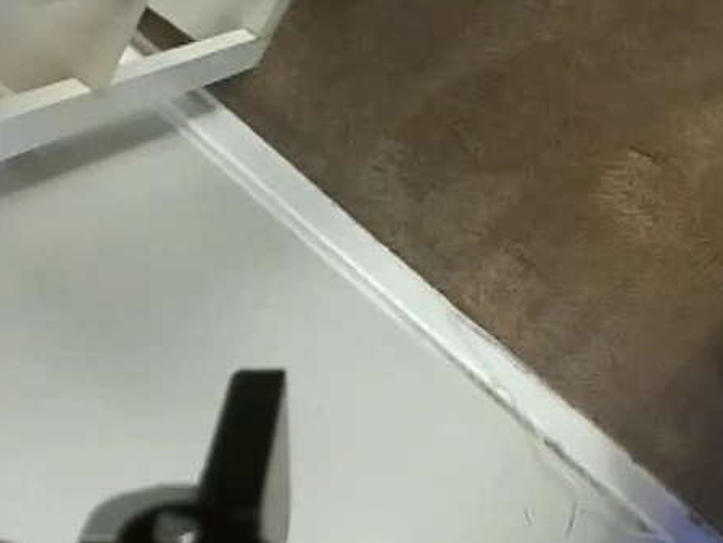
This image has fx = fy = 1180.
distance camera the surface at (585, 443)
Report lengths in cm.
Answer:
123.9 centimetres
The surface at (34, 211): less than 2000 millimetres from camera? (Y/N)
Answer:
Y
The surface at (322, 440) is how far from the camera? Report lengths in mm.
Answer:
971 millimetres
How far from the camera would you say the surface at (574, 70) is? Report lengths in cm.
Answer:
118.7 centimetres
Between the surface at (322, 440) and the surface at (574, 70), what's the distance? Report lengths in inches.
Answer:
18.7 inches
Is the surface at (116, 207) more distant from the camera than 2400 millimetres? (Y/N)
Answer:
N
